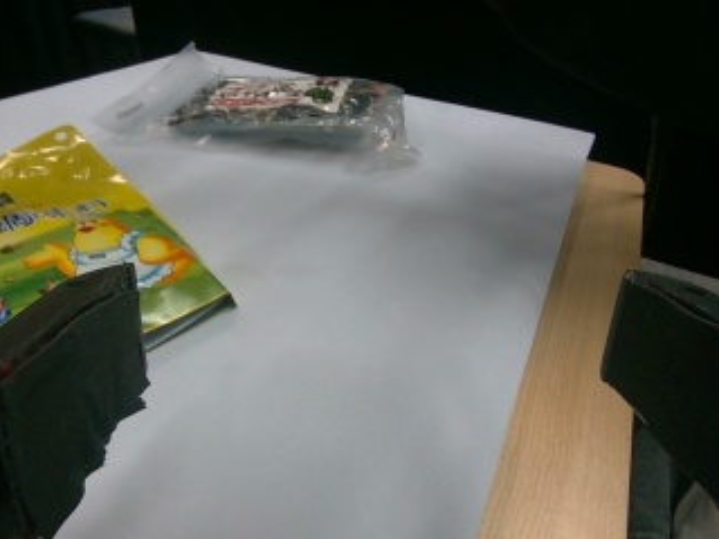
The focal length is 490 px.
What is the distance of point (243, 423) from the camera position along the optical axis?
18.6cm

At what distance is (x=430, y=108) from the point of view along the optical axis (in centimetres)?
51.8

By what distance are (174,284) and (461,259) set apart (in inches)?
6.47

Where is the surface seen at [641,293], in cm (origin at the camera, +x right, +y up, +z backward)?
(4.6, -0.4, -8.3)

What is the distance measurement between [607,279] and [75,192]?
0.34 meters

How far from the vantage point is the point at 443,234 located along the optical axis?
314mm

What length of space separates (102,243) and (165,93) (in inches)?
10.85

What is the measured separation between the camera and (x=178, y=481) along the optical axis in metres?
0.16

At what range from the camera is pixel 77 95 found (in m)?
0.46

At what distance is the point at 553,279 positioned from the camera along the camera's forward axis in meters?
0.31

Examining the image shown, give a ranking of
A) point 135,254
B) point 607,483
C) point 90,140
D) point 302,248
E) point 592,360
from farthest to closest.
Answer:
point 90,140 → point 302,248 → point 592,360 → point 135,254 → point 607,483

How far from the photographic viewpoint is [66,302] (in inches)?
2.70

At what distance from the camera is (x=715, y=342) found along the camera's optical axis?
7.1 cm

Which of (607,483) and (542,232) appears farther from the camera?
(542,232)

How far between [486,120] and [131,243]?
38.5cm

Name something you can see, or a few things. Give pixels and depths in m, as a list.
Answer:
- dark packet [290, 106]: 0.389 m
- yellow-green packet [21, 270]: 0.209 m

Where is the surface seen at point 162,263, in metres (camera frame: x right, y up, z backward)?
(-0.096, 0.003, -0.230)

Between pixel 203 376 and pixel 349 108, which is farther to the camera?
pixel 349 108
